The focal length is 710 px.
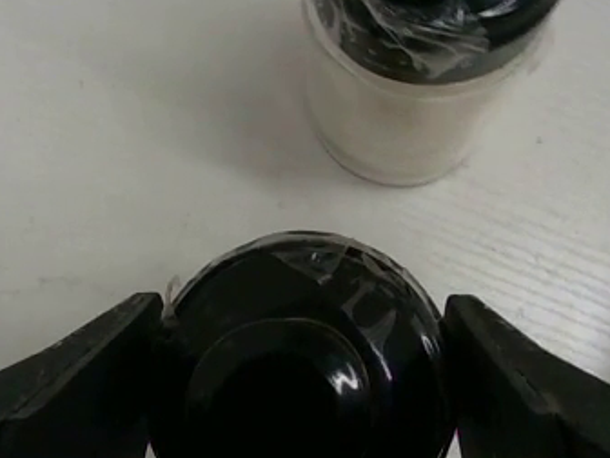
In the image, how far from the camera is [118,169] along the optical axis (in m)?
0.250

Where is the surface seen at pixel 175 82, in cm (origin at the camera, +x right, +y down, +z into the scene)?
(-4.6, -5.2, 25.6)

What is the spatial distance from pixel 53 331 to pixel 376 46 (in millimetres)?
152

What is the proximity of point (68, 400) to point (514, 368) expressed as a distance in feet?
0.206

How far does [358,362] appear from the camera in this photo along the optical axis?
113 millimetres

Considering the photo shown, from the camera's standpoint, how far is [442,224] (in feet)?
0.800

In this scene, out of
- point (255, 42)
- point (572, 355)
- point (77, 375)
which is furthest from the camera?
point (255, 42)

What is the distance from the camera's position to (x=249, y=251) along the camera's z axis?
127 millimetres

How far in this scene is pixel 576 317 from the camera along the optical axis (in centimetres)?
23.7

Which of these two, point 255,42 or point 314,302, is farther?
point 255,42

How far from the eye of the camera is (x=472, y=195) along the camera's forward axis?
0.805 feet

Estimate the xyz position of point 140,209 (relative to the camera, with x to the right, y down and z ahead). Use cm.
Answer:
(-5.7, -0.7, 24.8)

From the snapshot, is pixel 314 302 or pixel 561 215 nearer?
pixel 314 302

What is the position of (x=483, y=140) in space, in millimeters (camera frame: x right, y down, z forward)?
(63, -31, 249)

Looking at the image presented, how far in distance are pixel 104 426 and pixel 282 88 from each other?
164 millimetres

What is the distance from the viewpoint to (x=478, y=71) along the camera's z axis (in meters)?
0.158

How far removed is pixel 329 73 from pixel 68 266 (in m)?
0.119

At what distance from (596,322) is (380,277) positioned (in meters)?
0.143

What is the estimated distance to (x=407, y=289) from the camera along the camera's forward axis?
0.126 m

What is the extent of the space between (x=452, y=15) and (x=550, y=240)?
0.124 metres

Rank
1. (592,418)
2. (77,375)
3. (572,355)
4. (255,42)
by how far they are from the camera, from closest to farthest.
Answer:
(592,418), (77,375), (572,355), (255,42)

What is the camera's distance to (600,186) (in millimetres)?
245
